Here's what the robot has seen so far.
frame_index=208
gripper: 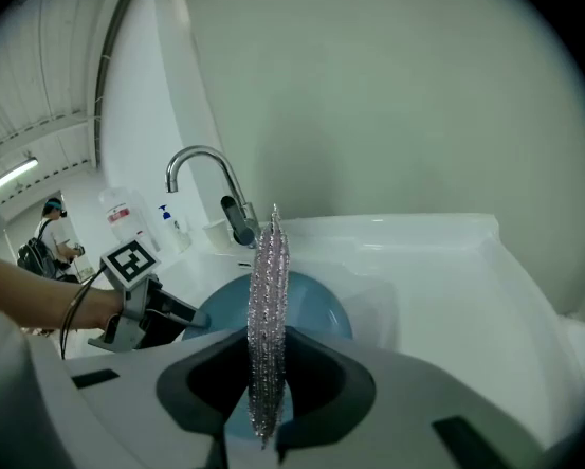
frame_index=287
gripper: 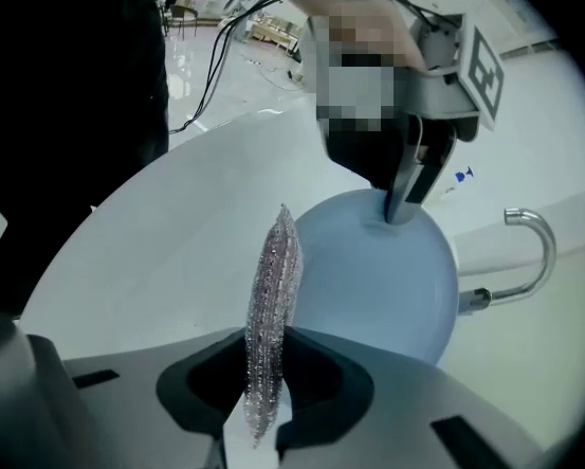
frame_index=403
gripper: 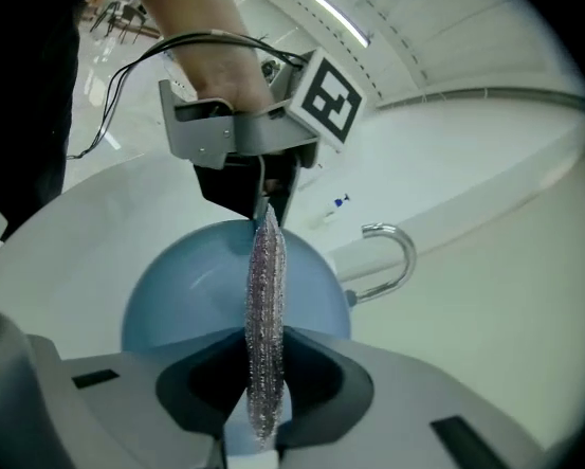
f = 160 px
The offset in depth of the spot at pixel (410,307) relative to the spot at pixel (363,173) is -52.1 cm.
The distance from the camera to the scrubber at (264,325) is 8.0 cm.
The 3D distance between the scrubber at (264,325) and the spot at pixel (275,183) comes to 11.2 cm.
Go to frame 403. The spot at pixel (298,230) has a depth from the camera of 59.2 cm.
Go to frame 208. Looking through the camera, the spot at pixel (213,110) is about 50.9 cm away.
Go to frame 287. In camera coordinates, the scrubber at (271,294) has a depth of 8.5 cm.
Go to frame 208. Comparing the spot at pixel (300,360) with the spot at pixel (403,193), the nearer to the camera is the spot at pixel (300,360).
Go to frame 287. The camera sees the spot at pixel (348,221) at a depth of 15.8 cm.
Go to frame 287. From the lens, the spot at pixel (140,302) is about 12.5 cm away.
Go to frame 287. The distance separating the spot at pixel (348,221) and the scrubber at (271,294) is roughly 11.0 cm.
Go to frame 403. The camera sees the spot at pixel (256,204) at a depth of 14.2 cm.
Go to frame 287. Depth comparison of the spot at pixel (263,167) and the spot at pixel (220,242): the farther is the spot at pixel (263,167).
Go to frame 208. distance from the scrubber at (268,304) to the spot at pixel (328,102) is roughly 48.7 cm
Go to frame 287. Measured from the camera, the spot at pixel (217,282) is 19.8 cm away.
